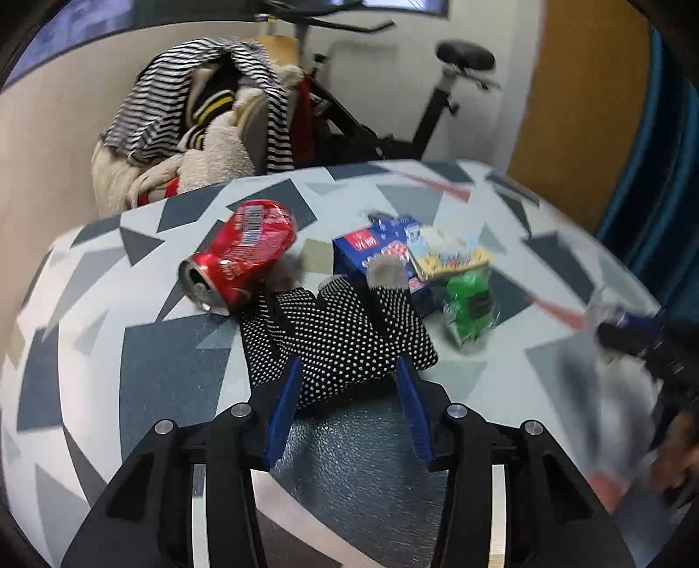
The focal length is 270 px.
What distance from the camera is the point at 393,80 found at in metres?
0.888

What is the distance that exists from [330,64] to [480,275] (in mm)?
1288

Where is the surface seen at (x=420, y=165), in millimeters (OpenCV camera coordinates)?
(136, -234, 452)

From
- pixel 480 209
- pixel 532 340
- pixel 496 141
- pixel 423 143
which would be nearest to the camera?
pixel 532 340

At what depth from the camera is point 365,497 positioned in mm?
117

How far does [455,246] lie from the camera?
0.198 m

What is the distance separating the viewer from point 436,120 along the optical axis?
74.6 cm

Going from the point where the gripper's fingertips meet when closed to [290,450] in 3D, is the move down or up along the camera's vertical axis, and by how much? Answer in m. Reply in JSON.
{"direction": "down", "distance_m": 0.058}

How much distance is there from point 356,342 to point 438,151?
1173 millimetres

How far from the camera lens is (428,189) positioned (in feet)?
1.229

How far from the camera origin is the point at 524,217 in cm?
34.7

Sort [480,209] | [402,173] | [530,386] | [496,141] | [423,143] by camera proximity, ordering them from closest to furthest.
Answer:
1. [530,386]
2. [480,209]
3. [402,173]
4. [423,143]
5. [496,141]

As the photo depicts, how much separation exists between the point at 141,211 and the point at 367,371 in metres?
0.419

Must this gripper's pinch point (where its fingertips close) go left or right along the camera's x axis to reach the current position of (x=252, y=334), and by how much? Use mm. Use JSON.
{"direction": "left", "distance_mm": 66}

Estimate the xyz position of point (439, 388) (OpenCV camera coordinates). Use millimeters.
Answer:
(33, 36, 90)

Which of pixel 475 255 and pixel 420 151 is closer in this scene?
pixel 475 255

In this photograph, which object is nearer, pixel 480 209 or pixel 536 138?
pixel 480 209

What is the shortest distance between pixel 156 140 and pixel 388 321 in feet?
2.370

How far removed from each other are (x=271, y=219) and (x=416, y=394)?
17.2 centimetres

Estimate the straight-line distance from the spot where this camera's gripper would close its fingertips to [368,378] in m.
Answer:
0.017

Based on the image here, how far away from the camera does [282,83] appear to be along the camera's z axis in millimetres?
521

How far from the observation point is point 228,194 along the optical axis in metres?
0.343

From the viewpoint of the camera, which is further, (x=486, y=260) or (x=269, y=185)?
(x=269, y=185)

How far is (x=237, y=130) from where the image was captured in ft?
1.407

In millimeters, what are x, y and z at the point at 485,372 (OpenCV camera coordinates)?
(102, 61, 173)

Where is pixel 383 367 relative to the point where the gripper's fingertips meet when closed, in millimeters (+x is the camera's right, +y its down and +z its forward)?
(19, 6, 6)

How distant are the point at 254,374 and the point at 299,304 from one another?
0.177ft
